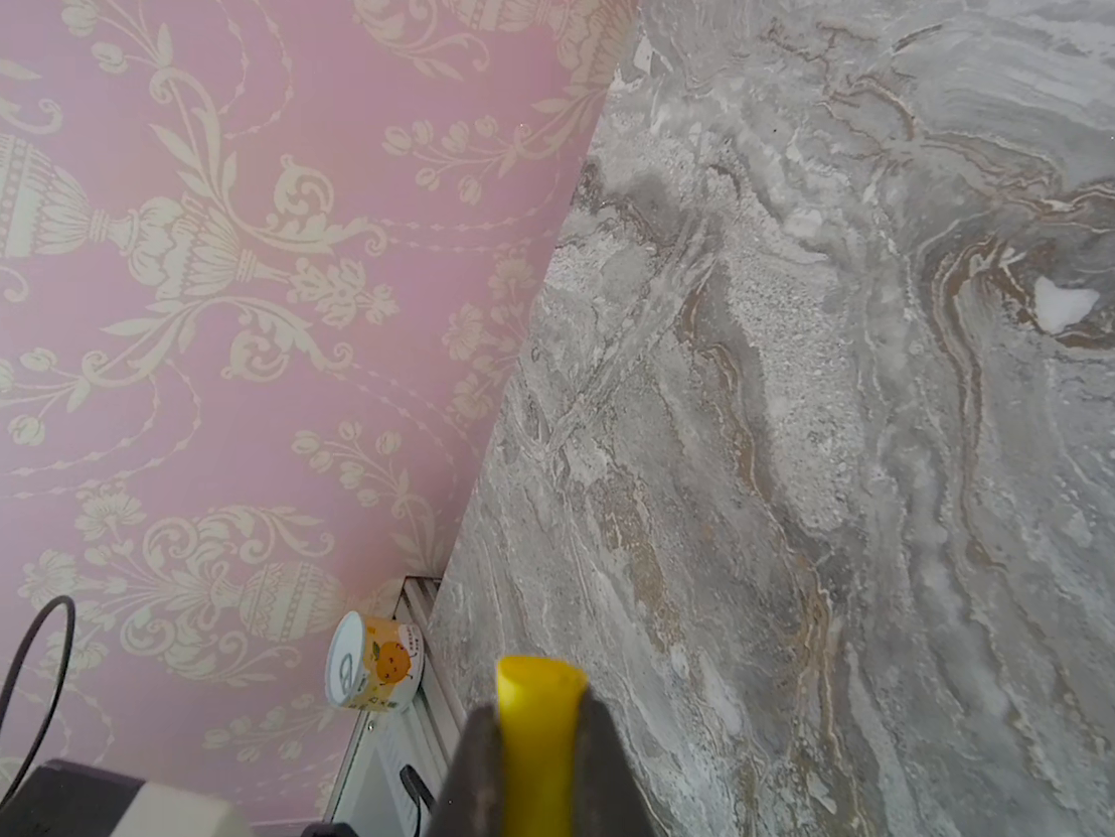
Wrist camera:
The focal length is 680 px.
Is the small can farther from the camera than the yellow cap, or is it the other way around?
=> small can
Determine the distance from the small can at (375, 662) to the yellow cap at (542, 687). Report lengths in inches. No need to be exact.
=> 22
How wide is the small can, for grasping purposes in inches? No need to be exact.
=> 3
